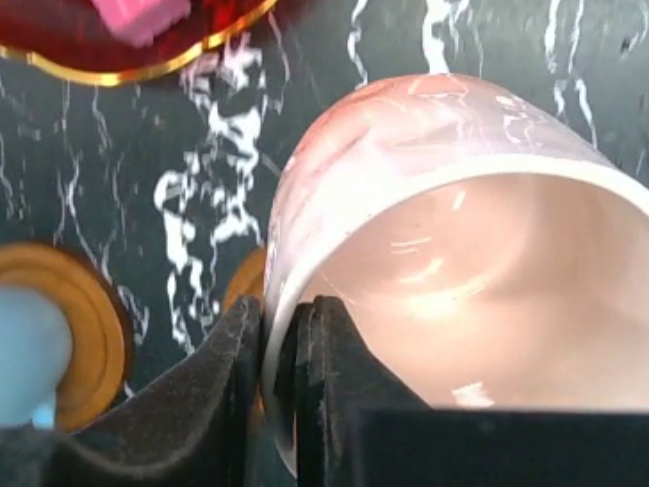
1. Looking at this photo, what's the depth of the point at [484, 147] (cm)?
12.9 centimeters
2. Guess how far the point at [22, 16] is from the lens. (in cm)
34.0 centimeters
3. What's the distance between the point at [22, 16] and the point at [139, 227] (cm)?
11.9 centimeters
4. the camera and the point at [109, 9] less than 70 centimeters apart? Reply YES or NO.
YES
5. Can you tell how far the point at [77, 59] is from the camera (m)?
0.330 meters
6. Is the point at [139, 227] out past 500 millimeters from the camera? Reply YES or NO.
NO
